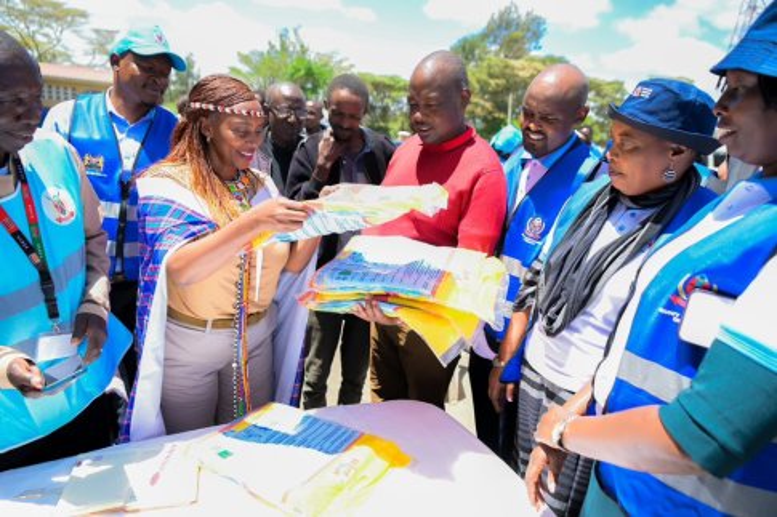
> how long is the thing, the beaded necklace at pixel (241, 304)
0.6 m
> I'd like to know the distance between the black trousers at pixel (487, 415) and the beaded necklace at pixel (241, 304).
0.9 m
